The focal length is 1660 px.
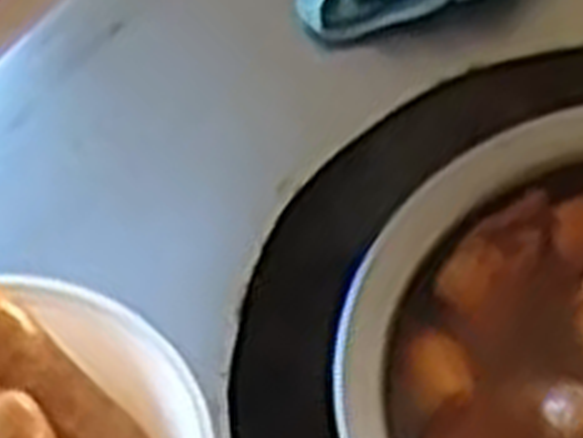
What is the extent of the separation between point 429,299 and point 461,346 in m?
0.026

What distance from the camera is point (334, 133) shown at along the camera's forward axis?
0.756 metres

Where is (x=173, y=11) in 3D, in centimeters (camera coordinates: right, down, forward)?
(-5.7, -10.0, 80.1)

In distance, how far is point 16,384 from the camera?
1.982 ft

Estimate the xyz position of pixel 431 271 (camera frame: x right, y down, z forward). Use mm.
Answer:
(63, 24, 750)

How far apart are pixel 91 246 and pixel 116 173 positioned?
46mm

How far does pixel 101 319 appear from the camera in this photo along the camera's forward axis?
0.621 metres

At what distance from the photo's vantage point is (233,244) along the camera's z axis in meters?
0.715

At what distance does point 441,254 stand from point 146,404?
187 millimetres

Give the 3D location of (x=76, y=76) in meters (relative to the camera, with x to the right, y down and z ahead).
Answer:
(-0.101, -0.067, 0.782)

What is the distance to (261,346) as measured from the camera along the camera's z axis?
1016 mm

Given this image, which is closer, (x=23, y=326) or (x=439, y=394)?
(x=23, y=326)

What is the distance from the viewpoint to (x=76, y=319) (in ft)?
2.041

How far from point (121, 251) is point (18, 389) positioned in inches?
5.21

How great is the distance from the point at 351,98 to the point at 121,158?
109 mm

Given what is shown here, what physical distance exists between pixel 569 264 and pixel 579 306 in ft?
0.130

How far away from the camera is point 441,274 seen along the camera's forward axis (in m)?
0.753

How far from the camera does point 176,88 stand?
774 millimetres

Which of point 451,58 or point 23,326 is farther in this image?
point 451,58

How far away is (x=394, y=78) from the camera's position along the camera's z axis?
770mm
